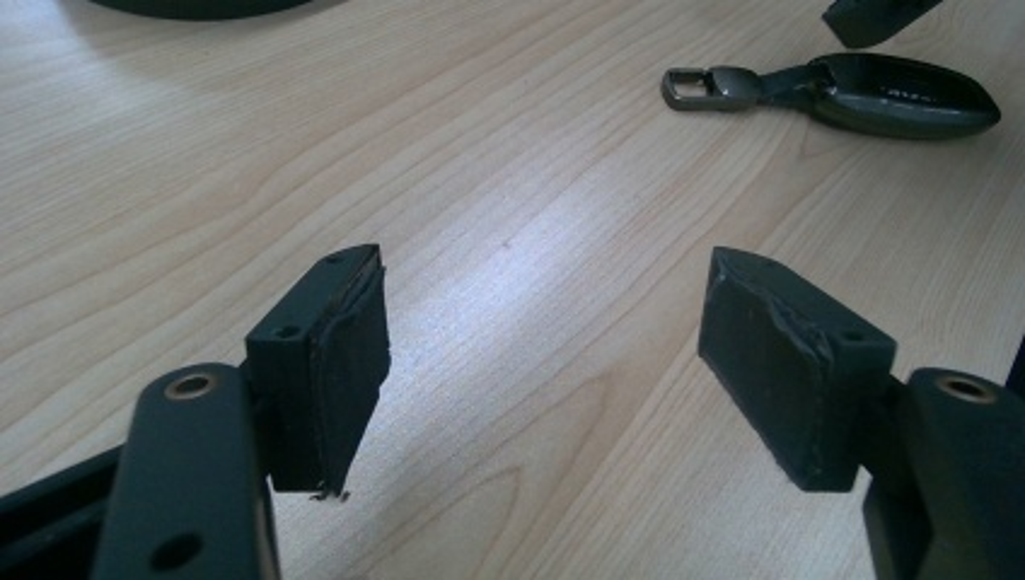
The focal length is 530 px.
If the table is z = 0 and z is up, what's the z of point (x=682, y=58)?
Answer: 0.0 cm.
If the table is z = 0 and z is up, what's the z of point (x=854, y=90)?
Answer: 1.7 cm.
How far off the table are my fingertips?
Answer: 5.5 cm.
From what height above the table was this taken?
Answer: 14.4 cm.
